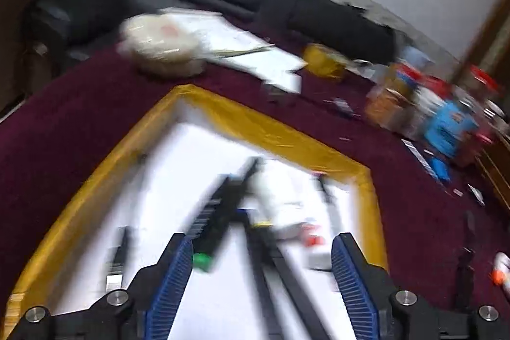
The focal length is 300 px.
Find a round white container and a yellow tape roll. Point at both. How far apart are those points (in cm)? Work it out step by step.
Round white container: pixel (160, 42), depth ≈ 34.9 cm
Yellow tape roll: pixel (325, 59), depth ≈ 63.4 cm
Difference in the image plane ≈ 28.3 cm
Depth difference = 63.4 - 34.9 = 28.5 cm
Straight-line distance = √(difference in the image plane² + depth difference²) = √(28.3² + 28.5²) = 40.2 cm
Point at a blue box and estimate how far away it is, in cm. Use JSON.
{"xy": [445, 120], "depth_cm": 55.6}
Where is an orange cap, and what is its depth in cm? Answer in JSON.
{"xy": [498, 278], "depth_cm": 34.3}
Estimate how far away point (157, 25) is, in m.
0.369
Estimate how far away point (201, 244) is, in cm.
21.0
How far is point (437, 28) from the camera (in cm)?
157.2
